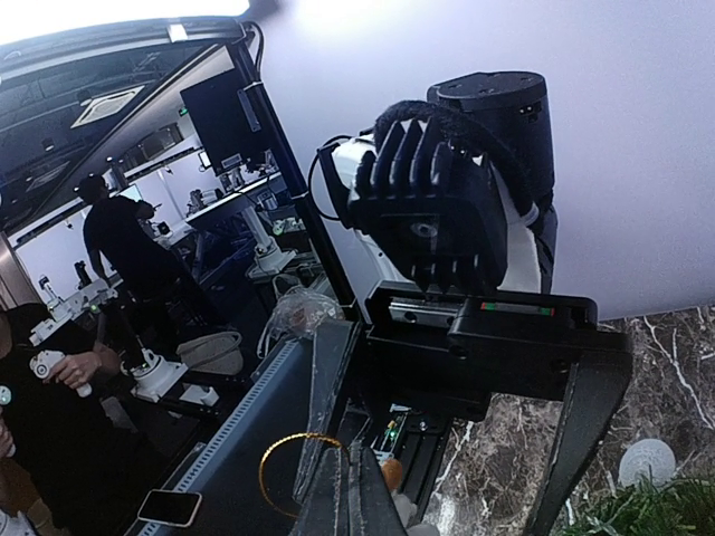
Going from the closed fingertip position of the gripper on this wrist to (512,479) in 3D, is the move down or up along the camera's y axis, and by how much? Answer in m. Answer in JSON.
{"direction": "down", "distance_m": 0.239}

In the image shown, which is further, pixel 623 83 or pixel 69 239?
pixel 69 239

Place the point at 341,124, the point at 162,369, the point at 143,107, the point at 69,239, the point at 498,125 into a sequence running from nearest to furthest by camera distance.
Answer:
1. the point at 498,125
2. the point at 341,124
3. the point at 162,369
4. the point at 69,239
5. the point at 143,107

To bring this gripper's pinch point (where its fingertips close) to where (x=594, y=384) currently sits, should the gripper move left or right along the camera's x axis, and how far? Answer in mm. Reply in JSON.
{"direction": "right", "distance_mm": 81}

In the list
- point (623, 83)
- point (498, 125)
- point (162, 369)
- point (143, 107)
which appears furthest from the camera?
point (143, 107)

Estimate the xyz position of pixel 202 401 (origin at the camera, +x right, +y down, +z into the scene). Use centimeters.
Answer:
(-35.7, 32.9, 86.6)

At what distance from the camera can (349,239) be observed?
2.727 ft

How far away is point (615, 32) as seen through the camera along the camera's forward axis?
1.352 feet

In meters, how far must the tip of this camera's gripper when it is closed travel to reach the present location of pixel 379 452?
0.54

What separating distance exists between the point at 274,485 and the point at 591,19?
36.59 inches

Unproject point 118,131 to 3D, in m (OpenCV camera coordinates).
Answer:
(-3.811, -2.299, 5.346)

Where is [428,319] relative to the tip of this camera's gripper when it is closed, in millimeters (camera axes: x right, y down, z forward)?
(35, -30, 68)

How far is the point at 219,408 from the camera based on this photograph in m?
0.84

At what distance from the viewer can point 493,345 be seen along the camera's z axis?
13.5cm

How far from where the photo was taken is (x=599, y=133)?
0.51m

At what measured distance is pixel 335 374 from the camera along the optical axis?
150 mm

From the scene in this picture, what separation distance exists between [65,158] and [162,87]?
2.02 meters

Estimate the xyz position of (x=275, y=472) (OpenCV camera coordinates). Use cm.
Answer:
(-12.9, 36.7, 61.4)

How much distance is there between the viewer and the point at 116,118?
5.30 metres

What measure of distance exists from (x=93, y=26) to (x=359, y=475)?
0.55 meters

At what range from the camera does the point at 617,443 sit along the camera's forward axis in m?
0.40

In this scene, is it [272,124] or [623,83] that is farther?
[272,124]

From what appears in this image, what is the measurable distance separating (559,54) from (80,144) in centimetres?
673.3

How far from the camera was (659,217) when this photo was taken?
1.688 feet

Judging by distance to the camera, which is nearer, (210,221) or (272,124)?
(272,124)

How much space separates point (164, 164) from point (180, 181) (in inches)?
9.61

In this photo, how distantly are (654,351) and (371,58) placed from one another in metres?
0.71
